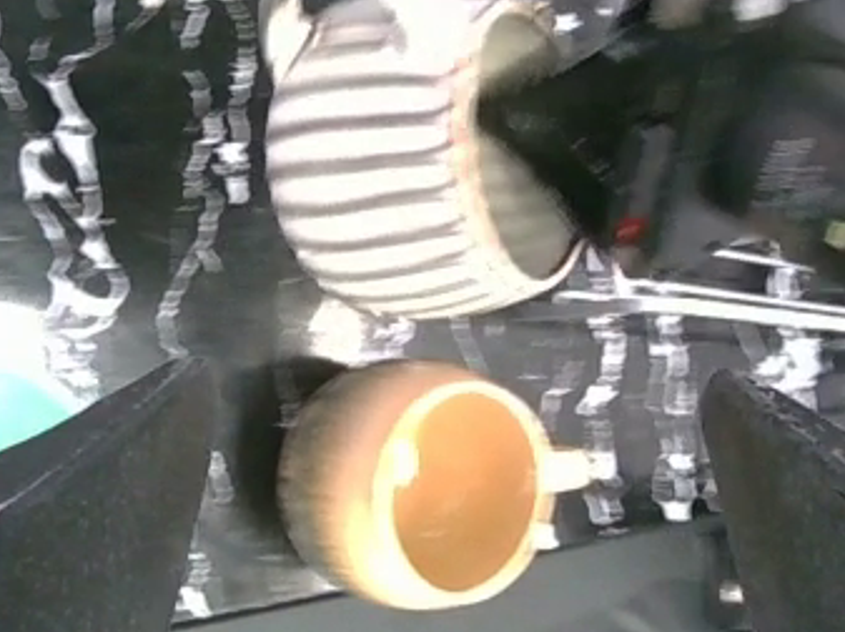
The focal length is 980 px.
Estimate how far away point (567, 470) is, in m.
0.429
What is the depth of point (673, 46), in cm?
24.2
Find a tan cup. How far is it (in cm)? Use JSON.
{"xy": [422, 472], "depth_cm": 43.0}
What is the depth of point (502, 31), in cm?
25.7
